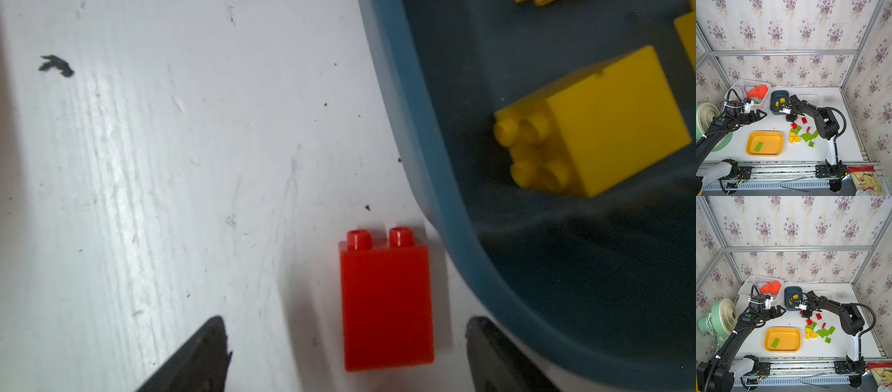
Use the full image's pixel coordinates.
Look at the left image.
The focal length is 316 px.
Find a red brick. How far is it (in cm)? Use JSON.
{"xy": [387, 302], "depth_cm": 11.6}
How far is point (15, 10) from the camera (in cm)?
12.3
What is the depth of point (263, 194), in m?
0.126
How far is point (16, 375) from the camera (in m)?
0.117
